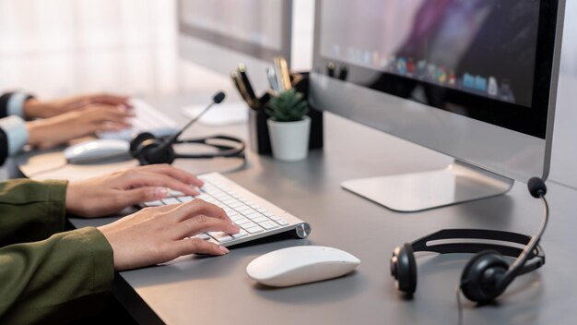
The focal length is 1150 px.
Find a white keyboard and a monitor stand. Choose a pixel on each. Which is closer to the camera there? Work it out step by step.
White keyboard: at (239, 211), depth ≈ 127.6 cm
Monitor stand: at (431, 186), depth ≈ 140.8 cm
Compare the depths: 127.6 < 140.8
Answer: white keyboard
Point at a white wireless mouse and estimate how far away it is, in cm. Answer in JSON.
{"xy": [300, 265], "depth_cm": 109.7}
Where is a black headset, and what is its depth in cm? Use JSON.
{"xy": [486, 258], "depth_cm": 105.0}
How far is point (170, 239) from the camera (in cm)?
116.8
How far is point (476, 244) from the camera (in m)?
1.185
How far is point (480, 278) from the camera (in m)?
1.046
